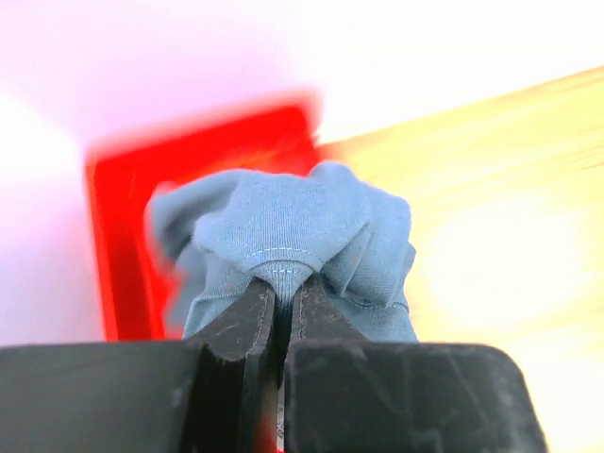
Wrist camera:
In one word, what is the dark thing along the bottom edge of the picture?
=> Gripper
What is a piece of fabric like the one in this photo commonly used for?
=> A cloth like this is commonly used for wiping or cleaning surfaces.
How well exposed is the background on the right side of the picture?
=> It is overexposed, with bright areas washed out almost to white.
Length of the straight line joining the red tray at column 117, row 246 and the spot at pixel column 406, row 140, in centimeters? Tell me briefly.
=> About 42.4 centimeters.
